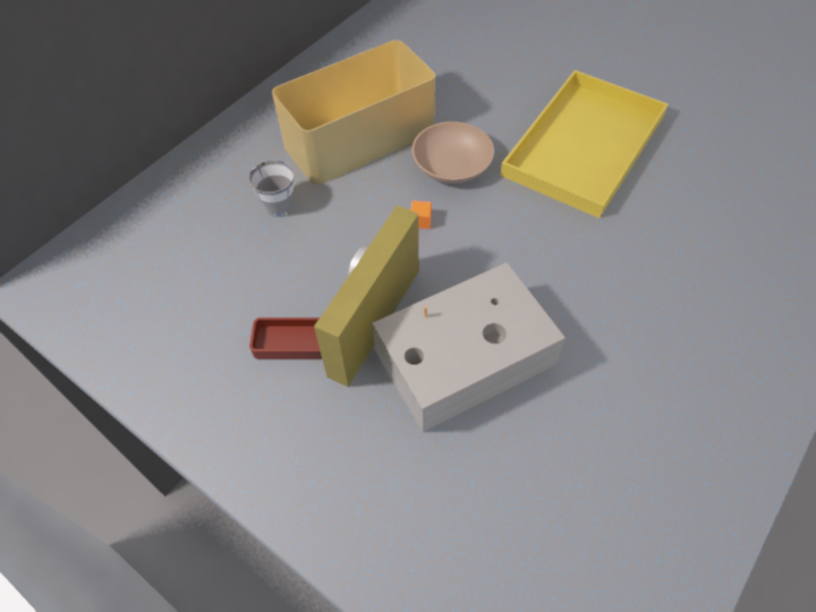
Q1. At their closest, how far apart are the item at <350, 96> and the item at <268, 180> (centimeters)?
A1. 4

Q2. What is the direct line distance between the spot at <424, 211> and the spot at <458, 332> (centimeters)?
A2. 24

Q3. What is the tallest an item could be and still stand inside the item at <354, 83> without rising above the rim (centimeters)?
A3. 11

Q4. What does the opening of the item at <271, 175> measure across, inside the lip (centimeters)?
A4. 6

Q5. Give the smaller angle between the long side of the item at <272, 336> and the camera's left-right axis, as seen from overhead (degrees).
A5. 1

